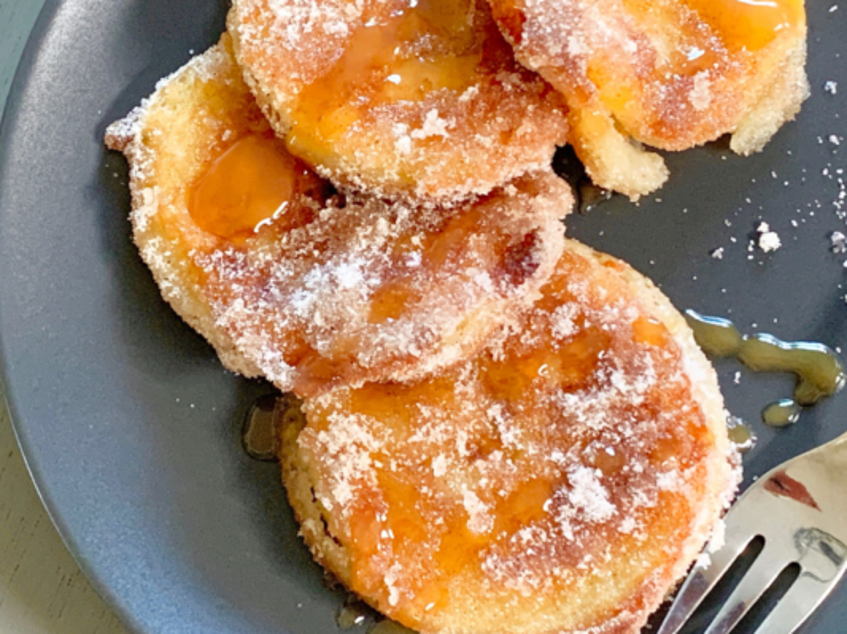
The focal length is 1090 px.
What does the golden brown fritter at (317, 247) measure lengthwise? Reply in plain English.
Somewhere around 7.0 cm.
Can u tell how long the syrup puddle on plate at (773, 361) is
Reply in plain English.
I make the syrup puddle on plate at (773, 361) about 2.9 cm.
